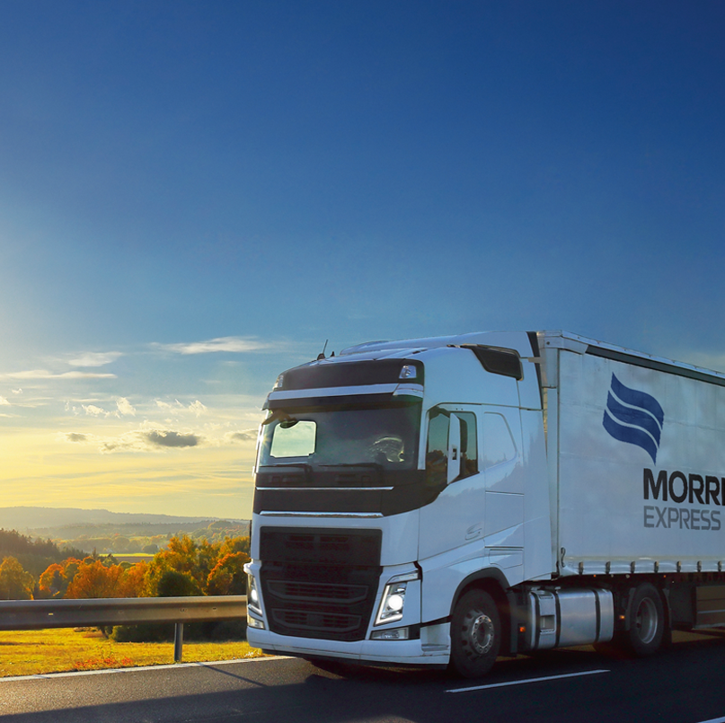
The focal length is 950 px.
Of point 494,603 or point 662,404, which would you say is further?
point 662,404

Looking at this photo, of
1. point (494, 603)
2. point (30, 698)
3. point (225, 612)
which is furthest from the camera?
point (225, 612)

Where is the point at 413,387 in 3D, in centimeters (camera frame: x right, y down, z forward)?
(54, 28, 1003)

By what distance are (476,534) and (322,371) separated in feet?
8.24

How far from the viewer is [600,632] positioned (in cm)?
1190

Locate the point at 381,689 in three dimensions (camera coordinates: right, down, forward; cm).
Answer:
(19, 331, 951)

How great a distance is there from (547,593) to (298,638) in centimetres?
310

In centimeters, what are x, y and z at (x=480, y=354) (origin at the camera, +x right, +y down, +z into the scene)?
(136, -8, 1093)

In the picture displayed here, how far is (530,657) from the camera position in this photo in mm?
12442

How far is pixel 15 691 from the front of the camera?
30.1ft

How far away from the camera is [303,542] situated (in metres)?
10.2

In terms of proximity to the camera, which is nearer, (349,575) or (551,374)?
(349,575)

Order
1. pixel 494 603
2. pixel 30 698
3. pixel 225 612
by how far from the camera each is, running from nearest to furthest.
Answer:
pixel 30 698 → pixel 494 603 → pixel 225 612

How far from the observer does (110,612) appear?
1141cm

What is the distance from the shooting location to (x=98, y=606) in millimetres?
11300

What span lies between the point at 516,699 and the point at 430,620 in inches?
46.0

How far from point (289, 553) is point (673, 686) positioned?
4.36 meters

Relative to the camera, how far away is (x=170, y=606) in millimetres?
11882

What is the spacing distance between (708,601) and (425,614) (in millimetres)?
6218

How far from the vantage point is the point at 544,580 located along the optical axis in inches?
443

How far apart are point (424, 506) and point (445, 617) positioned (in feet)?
3.90

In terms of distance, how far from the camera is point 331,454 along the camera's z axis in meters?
10.3
